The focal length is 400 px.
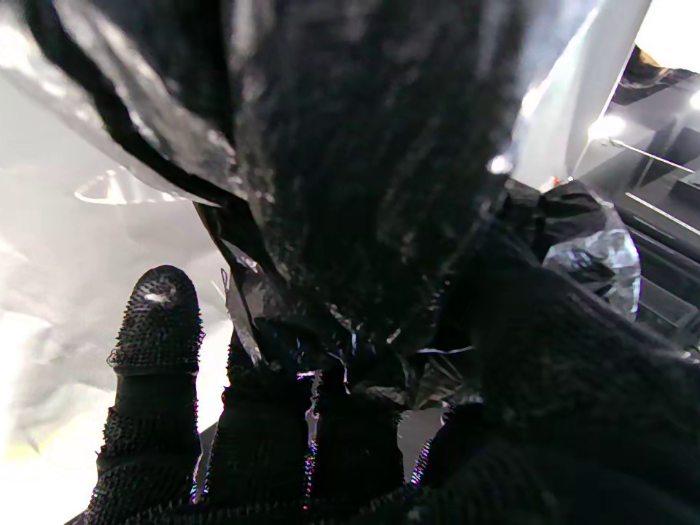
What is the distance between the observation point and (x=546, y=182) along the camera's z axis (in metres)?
1.326

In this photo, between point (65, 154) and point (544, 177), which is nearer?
point (65, 154)

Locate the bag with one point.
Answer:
(343, 160)

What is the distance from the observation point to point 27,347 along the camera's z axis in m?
0.442

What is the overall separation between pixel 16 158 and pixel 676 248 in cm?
378.7

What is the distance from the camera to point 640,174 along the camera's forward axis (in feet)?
13.548

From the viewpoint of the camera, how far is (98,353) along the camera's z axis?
1.607ft

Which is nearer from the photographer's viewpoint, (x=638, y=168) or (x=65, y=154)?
(x=65, y=154)

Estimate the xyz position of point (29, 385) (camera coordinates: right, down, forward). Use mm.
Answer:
(-389, 149, 462)

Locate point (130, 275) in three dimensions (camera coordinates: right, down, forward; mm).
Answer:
(-267, 17, 474)

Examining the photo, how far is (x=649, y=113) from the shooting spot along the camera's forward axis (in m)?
4.512

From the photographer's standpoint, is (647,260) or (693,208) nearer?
(647,260)

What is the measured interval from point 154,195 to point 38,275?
148mm

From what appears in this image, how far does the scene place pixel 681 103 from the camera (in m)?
4.573

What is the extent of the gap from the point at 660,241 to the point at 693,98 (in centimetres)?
278.8

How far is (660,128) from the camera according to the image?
168.57 inches

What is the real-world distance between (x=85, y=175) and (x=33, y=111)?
0.073 meters

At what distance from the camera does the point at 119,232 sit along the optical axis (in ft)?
1.472
